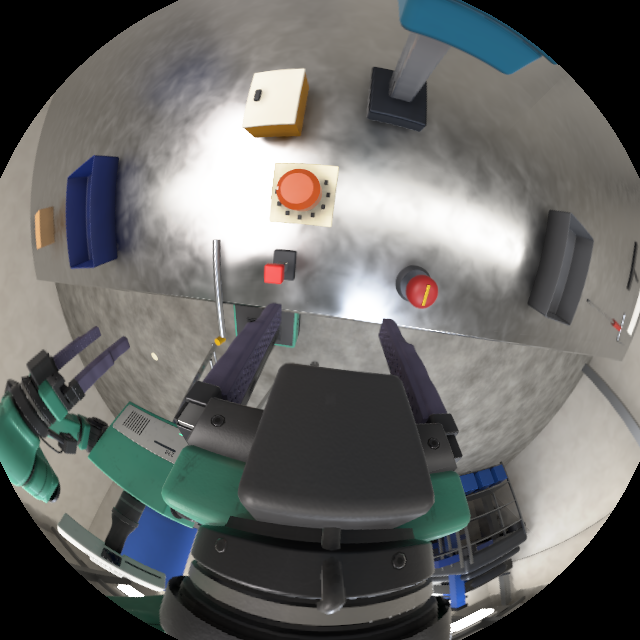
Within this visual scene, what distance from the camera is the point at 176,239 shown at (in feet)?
1.177

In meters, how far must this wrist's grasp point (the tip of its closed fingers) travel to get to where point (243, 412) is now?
0.119

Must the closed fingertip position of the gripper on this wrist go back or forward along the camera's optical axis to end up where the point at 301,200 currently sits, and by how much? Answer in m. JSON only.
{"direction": "forward", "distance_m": 0.098}

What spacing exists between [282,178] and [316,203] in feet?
0.221

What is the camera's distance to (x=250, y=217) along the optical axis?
337mm

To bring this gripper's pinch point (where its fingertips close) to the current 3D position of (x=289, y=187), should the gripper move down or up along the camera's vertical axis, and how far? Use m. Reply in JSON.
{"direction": "up", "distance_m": 0.189}

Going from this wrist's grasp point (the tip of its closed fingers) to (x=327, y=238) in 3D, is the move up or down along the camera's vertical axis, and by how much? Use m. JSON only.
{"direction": "up", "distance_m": 0.141}

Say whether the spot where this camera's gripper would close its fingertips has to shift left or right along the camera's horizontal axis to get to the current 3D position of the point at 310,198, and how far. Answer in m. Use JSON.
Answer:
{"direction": "left", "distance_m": 0.023}

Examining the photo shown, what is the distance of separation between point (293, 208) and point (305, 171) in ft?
0.196

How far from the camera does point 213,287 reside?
0.403 m

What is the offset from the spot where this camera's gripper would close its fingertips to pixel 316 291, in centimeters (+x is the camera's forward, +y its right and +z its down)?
(22.3, -1.6, -5.3)

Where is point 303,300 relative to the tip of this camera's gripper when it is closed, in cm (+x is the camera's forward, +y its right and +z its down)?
(23.3, -4.1, -3.7)

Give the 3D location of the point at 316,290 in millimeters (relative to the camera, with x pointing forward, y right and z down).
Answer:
(391, -7, -55)

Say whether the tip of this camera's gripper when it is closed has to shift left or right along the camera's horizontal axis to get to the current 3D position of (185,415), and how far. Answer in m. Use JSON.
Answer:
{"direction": "left", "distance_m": 0.057}

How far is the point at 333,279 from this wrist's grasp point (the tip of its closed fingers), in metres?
0.223

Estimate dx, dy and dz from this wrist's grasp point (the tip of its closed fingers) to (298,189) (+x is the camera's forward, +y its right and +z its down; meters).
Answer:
(0.091, -0.040, -0.186)

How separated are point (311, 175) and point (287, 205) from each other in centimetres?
5.7

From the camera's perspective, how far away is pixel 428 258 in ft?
1.127

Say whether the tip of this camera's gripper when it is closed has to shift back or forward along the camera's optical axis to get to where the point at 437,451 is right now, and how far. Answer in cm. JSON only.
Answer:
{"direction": "back", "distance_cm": 11.9}

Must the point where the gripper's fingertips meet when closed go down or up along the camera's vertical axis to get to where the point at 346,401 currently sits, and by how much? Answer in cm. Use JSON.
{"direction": "down", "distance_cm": 1.6}
